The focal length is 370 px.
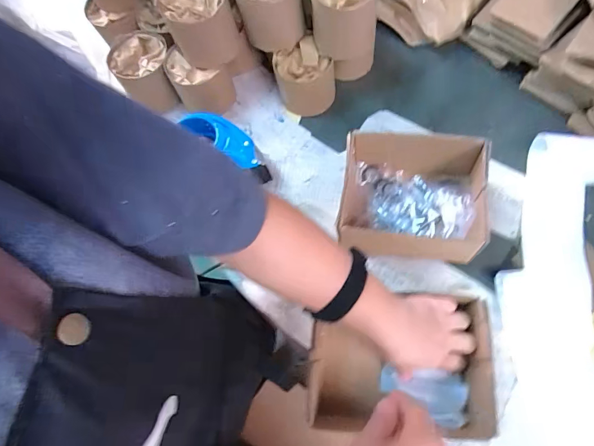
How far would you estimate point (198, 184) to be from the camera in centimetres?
26.0

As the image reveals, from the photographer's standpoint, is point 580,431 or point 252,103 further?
point 252,103

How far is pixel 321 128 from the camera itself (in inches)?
24.79

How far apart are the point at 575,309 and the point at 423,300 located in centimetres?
24.1

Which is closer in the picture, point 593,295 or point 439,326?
point 439,326

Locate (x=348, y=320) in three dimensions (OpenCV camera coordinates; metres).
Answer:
(0.049, 0.093, 0.346)

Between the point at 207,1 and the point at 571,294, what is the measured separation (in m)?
0.64

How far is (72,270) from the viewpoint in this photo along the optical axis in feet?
0.65

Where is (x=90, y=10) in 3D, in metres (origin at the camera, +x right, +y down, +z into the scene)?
(-0.335, -0.346, 0.665)

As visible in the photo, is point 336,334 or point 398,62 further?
point 398,62

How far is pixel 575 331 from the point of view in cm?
46.1

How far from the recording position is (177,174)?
0.25 meters

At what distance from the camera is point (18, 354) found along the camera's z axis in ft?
0.55

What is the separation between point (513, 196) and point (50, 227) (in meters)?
0.56

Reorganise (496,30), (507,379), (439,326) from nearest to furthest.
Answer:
(439,326) → (507,379) → (496,30)

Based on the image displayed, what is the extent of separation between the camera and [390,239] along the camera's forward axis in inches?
18.28

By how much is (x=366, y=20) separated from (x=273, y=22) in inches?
5.23

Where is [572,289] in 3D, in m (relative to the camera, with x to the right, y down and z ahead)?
(0.375, 0.091, 0.477)

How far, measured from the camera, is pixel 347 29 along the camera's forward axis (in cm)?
52.0

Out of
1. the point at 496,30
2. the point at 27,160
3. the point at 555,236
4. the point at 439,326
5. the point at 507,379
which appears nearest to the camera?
the point at 27,160

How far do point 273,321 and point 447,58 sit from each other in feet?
1.74

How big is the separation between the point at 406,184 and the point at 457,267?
0.14 metres

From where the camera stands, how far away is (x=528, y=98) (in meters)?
0.58
